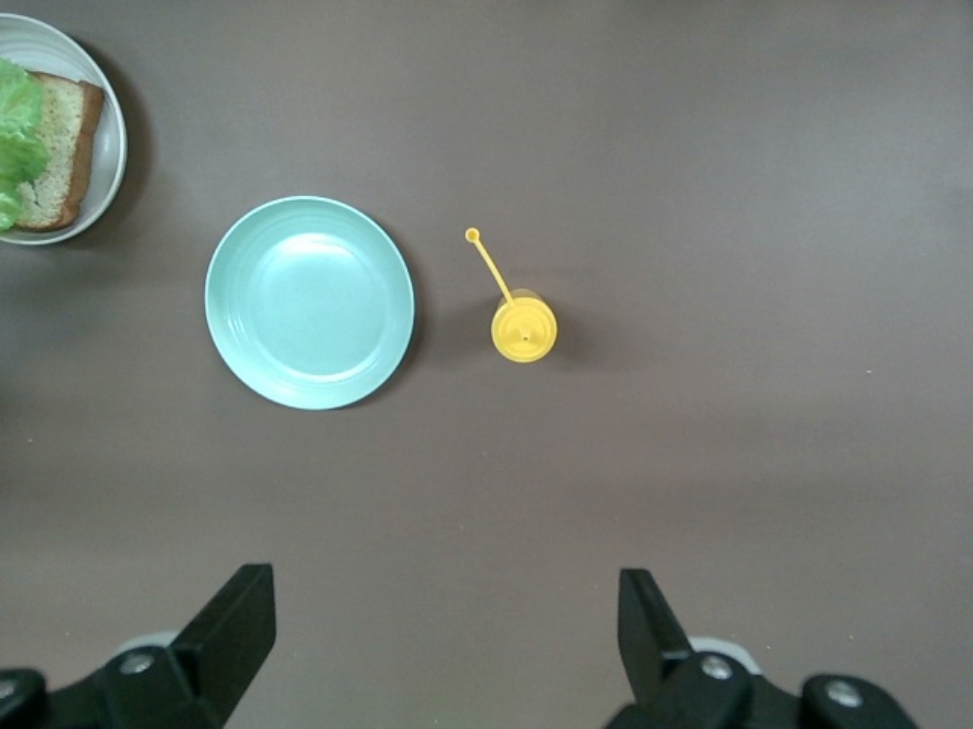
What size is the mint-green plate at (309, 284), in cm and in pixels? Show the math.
Real size ≈ 19.9 cm
Edge pixels: (310, 198), (310, 409)
Size in the image = 409 - 198 = 211 px
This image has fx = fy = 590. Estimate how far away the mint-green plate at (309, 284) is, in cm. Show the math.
Distance from the camera = focal length × real size / size in the image = 590 × 19.9 / 211 = 55.6 cm
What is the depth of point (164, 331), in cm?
58.6
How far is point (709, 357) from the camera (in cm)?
56.7
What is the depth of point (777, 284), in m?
0.554
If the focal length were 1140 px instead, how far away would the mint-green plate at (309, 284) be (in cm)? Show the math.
Distance from the camera = focal length × real size / size in the image = 1140 × 19.9 / 211 = 107.5 cm
